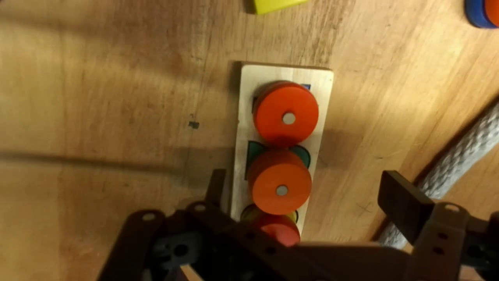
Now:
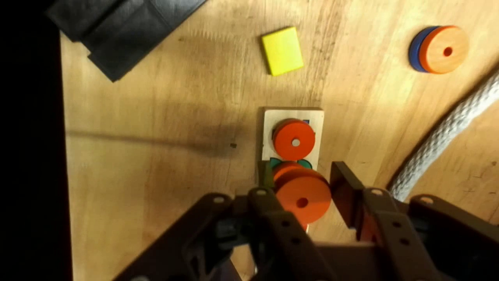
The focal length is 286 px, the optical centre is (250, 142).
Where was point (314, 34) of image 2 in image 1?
out of view
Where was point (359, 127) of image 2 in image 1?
[380, 106]
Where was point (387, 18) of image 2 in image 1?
out of view
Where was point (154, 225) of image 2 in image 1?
[77, 236]
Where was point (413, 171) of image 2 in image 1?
[448, 173]
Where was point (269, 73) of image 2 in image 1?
[253, 11]
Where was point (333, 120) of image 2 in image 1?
[345, 94]
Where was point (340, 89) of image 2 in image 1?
[358, 45]
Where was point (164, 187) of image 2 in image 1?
[89, 183]
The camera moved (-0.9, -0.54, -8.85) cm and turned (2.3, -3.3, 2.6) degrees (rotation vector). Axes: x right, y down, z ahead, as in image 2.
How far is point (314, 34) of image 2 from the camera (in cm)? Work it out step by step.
In image 1: out of view, so can't triangulate
Depth by eye ≈ 23.6 cm
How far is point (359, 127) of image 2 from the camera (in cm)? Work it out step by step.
In image 1: (380, 106)
Lens distortion: small
Without the rotation = (380, 106) rotated by (-2.3, 3.3, -2.6) degrees = (398, 110)
Parallax in x = 398 − 359 = 39 px
Pixels from centre = 398 − 250 = 148 px
Depth = (focal length × move right − pixels from centre × move ahead) / parallax = (286 × (-0.9) − 148 × (-8.85)) / 39 = (-257.4 − (-1309.8)) / 39 = 1052.4 / 39 = 27.0 cm
